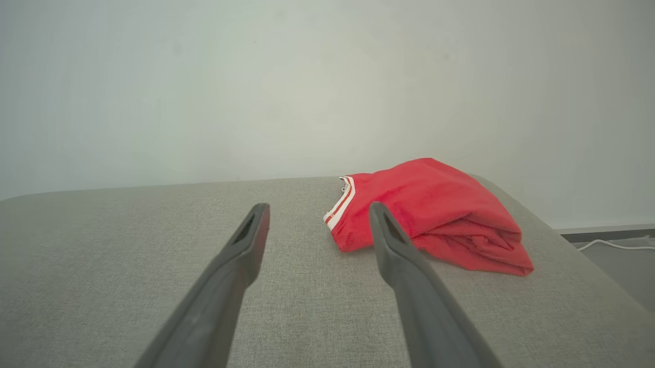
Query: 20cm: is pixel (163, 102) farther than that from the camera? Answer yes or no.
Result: Yes.
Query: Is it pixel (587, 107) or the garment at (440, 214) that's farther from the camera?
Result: Pixel (587, 107).
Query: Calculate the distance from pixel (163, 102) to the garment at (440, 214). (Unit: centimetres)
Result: 59.1cm.
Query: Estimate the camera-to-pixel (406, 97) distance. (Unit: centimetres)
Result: 54.4cm.
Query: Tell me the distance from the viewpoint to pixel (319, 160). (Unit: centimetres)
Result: 61.2cm.
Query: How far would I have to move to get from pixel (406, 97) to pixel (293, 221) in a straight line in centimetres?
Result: 38.3cm.
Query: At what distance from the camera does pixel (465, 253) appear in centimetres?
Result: 26.6cm.
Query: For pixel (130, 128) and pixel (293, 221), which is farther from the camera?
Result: Pixel (130, 128).
